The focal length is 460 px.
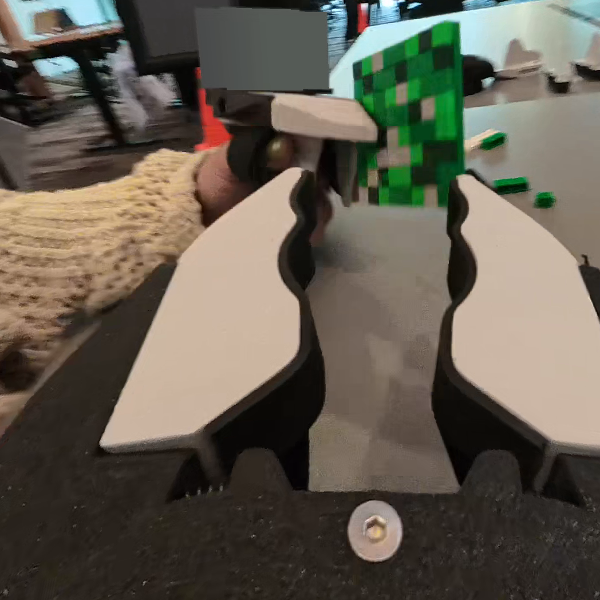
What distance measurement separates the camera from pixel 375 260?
0.291 m

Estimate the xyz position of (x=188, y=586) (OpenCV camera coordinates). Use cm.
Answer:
(-0.9, 2.6, 5.4)

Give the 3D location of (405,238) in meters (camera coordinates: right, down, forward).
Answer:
(0.075, -0.046, 0.301)

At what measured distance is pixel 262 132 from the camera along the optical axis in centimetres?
21.9

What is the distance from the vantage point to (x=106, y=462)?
0.229 feet

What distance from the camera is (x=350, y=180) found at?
0.236 m

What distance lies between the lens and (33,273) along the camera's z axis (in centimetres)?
31.1

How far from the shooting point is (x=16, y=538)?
2.54 inches

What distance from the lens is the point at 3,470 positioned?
2.80 inches

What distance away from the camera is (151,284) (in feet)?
0.308

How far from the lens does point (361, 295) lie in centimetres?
26.7

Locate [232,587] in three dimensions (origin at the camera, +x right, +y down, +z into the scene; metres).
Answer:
(-0.005, 0.026, 0.054)
